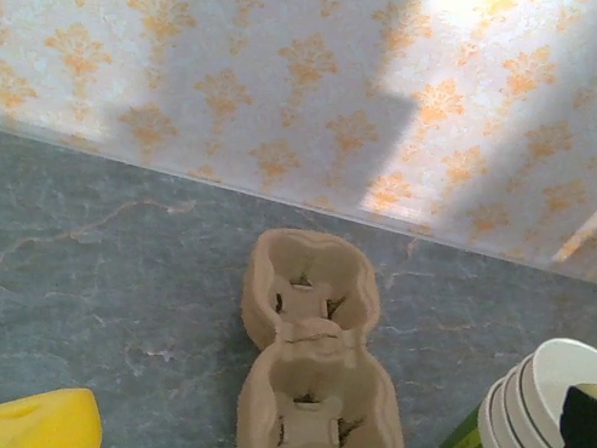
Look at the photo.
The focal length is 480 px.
(1) How far do you reckon the brown cup tray near (x=314, y=379) is from point (x=174, y=21) in cm? Reply in plain English.
Solution: The distance of the brown cup tray near (x=314, y=379) from point (x=174, y=21) is about 34.5 cm.
(2) How far would I have to move to get from point (x=453, y=210) to point (x=313, y=355) in a straight line in cm? Reply in plain English.
Solution: The real-world distance between point (x=453, y=210) and point (x=313, y=355) is approximately 33.9 cm.
(3) Depth estimate for the brown cup tray near (x=314, y=379), please. (Unit: cm) Reply in plain English.
Solution: Relative to the camera, the brown cup tray near (x=314, y=379) sits at a depth of 34.8 cm.
(4) Could you estimate how much farther point (x=313, y=355) is from the camera than point (x=38, y=437) in cm? Reply in plain English.
Solution: Depth-wise, point (x=313, y=355) exceeds point (x=38, y=437) by 26.2 cm.
(5) Between point (x=195, y=447) and point (x=95, y=217), which is at greater depth? Reply in plain English.
Solution: Checking point (x=195, y=447) against point (x=95, y=217), the farther from the camera turns out to be point (x=95, y=217).
(6) Tell me how far into the scene point (x=174, y=21) sits, measured from the camera. (Unit: cm) Reply in plain English.
Solution: The camera is separated from point (x=174, y=21) by 45.2 cm.
